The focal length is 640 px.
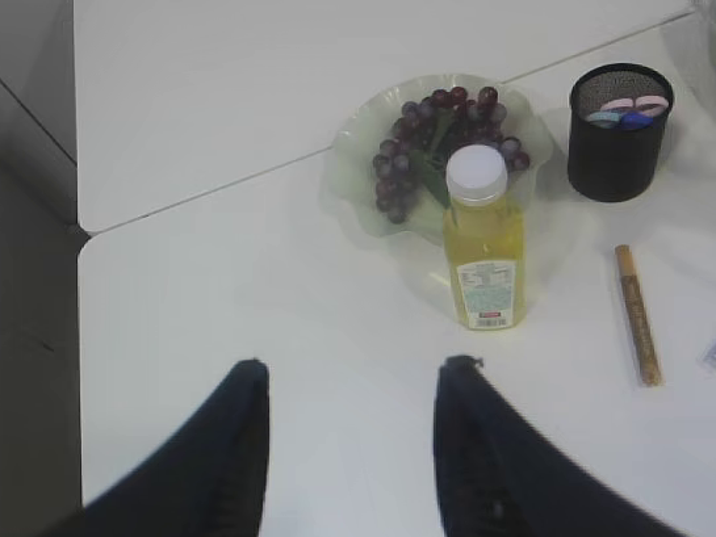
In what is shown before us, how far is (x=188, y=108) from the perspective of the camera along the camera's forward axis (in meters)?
0.83

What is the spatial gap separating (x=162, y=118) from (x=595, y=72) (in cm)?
53.4

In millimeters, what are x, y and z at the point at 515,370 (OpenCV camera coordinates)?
(136, 88, 569)

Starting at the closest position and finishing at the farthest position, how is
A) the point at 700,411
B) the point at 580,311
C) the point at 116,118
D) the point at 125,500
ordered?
the point at 125,500 → the point at 700,411 → the point at 580,311 → the point at 116,118

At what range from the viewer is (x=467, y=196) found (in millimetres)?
435

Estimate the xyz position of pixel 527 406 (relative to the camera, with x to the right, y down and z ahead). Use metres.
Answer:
(0.141, 0.114, 0.552)

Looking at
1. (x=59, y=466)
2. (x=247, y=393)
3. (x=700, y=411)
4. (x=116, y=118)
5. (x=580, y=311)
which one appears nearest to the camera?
(x=247, y=393)

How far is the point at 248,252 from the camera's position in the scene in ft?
2.28

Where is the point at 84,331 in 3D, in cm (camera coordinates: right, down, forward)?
(-29.1, 6.7, 68.8)

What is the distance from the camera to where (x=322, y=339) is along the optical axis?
2.044 feet

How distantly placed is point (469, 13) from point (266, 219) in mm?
375

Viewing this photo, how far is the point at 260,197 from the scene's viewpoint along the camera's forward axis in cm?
73.0

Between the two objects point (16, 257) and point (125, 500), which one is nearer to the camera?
point (125, 500)

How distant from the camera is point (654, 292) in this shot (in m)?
0.58

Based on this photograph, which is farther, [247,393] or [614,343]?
[614,343]

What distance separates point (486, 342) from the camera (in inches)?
23.13

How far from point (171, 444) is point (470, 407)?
0.04 metres

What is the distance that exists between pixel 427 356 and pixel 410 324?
35 mm

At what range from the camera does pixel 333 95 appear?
78.9 cm

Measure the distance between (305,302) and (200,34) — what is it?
19.09 inches

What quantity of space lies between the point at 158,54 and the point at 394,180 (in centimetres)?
45.8

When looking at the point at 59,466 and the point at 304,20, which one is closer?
the point at 304,20

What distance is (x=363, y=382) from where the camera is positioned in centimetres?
59.3
